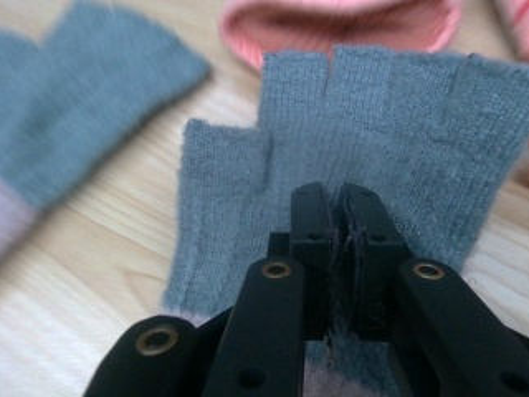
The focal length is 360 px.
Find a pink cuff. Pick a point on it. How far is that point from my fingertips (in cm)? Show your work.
Where the fingertips would meet: at (323, 219), depth ≈ 11.2 cm
Pink cuff: at (265, 25), depth ≈ 16.1 cm
Ahead = object depth − fingertip depth = 16.1 − 11.2 = 4.9 cm
Right of the fingertips ≈ -2.2 cm
Down from the fingertips ≈ -8.4 cm
Distance = √(ahead² + right² + down²) = √(4.9² + (-2.2)² + (-8.4)²) = 10.0 cm
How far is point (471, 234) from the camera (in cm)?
9.8
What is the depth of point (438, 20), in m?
0.147
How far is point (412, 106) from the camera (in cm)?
10.1
